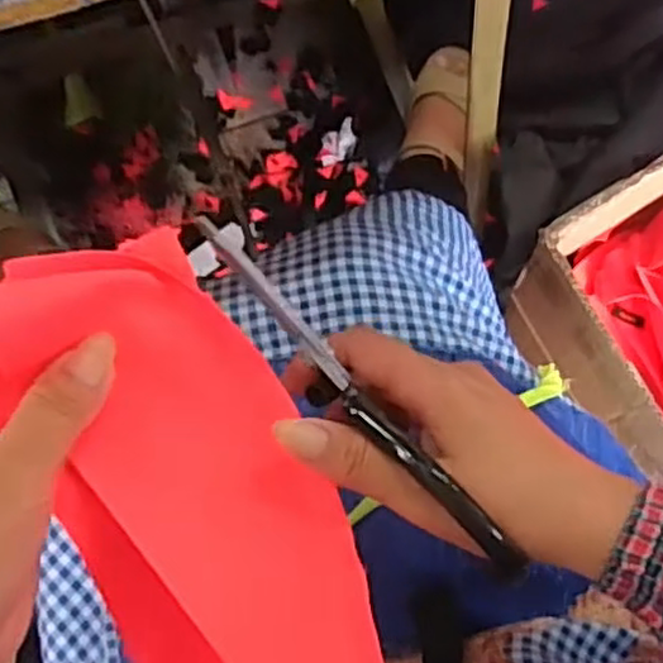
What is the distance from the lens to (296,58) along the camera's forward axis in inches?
46.38

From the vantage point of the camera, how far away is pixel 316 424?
0.312 m

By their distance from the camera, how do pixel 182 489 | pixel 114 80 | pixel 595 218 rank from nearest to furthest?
pixel 182 489, pixel 595 218, pixel 114 80

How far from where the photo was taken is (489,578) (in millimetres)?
444

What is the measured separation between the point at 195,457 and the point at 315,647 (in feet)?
0.271

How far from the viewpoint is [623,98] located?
1.100 metres

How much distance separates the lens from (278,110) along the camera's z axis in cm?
117.3

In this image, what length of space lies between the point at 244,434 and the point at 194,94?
89.6cm

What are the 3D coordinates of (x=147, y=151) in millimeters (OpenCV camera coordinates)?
(-212, -212, 1095)

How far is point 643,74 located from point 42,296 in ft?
3.277

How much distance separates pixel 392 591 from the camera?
0.456 meters

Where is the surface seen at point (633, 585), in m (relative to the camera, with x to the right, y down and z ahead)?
(0.115, 0.097, 0.293)

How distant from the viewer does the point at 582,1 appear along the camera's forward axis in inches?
43.63

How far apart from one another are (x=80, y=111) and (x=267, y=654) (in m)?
0.942

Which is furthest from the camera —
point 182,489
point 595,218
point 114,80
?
point 114,80

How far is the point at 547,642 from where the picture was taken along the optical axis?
38.2 centimetres

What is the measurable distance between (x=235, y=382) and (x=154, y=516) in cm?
5.6

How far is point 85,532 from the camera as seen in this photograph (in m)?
0.311

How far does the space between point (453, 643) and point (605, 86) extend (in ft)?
2.976

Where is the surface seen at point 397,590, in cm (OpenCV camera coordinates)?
(3.8, 14.7, 45.6)

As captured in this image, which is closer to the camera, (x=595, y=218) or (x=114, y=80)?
(x=595, y=218)
